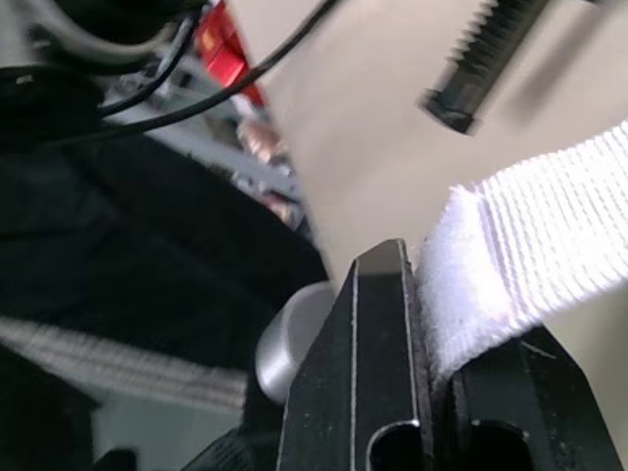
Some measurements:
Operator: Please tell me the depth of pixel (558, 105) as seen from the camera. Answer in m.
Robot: I'd estimate 0.178 meters.
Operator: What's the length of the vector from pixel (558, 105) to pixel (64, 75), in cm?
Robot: The distance is about 19.1 centimeters.
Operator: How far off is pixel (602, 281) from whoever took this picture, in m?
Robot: It's roughly 0.060 meters from the lens.
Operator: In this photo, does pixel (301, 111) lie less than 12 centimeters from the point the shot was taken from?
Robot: No.
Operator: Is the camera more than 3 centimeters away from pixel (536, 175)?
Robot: Yes.
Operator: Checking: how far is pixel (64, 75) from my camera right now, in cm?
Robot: Maybe 25.9 centimeters.
